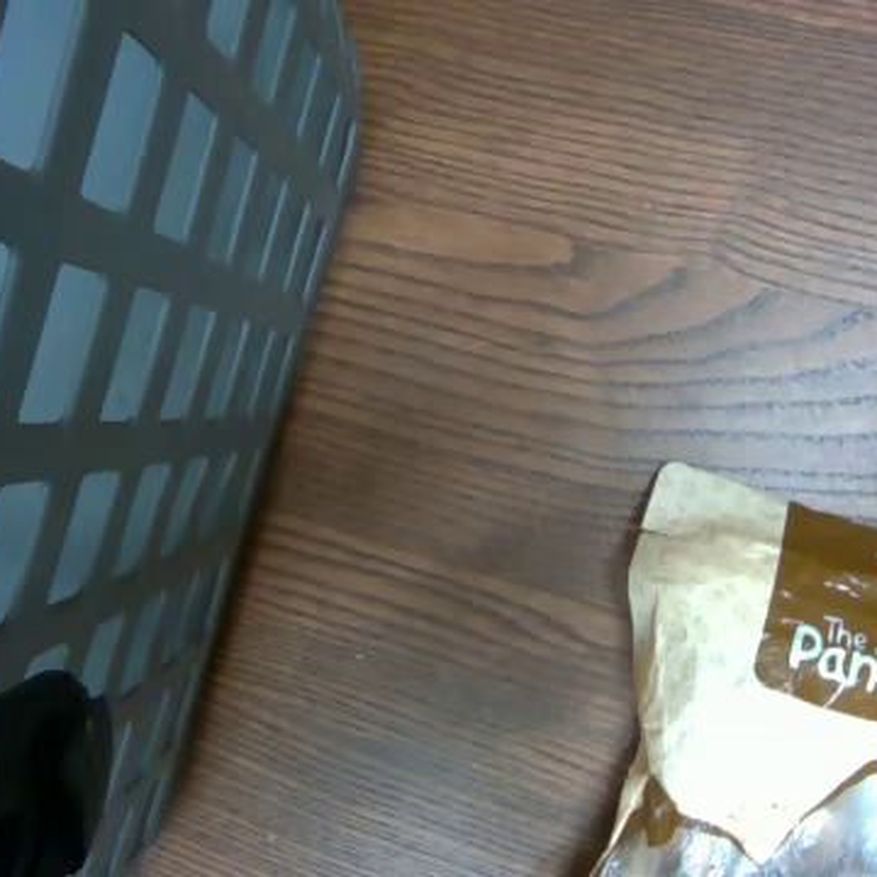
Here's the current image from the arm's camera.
the grey plastic basket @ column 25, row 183 lateral offset from jaws	7 cm to the left
forward end effector travel left to the grey plastic basket	6 cm
the packet @ column 800, row 610 horizontal side vs hand	right
approach-axis distance from the jaw tips to the packet @ column 800, row 610	12 cm
